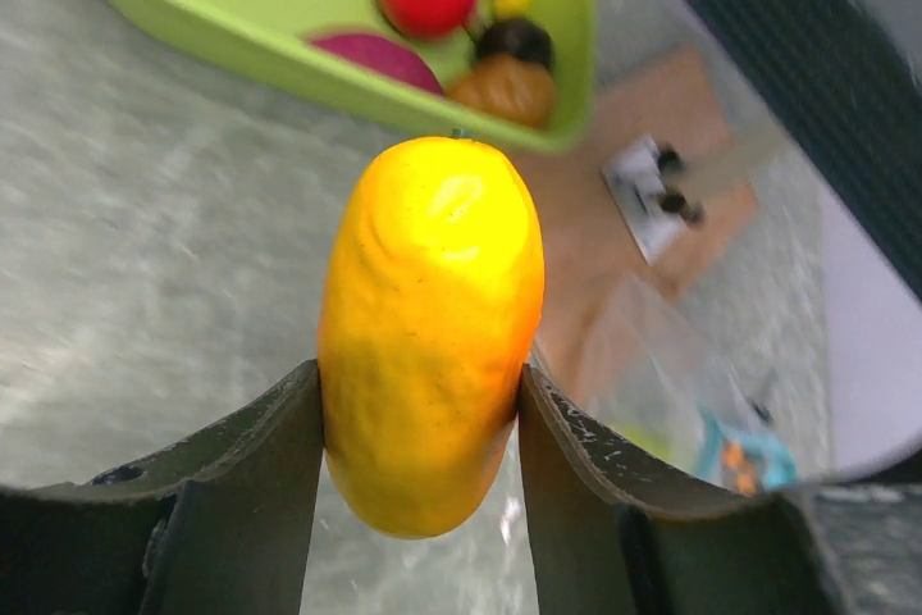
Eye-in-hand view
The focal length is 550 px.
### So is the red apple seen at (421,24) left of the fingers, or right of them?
left

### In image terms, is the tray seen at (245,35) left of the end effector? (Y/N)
Y

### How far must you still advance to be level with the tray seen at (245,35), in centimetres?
about 20.3 cm

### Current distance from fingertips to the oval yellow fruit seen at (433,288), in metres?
about 0.042 m

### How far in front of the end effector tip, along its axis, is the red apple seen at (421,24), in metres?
about 0.327 m

